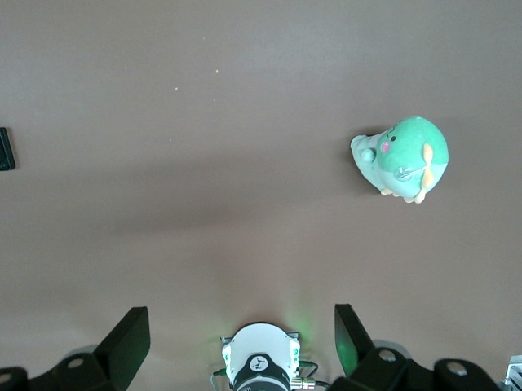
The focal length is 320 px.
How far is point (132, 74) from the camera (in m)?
0.580
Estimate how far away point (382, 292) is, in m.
0.734
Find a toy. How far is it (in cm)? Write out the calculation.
Pixel: (403, 160)
Edges: (391, 128), (419, 203)
Size in pixels = √((419 - 391)² + (203 - 128)²) = 80 px
True size ≈ 12.5 cm
Depth = focal length × true size / size in pixels = 320 × 12.5 / 80 = 50.0 cm
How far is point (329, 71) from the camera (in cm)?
58.4
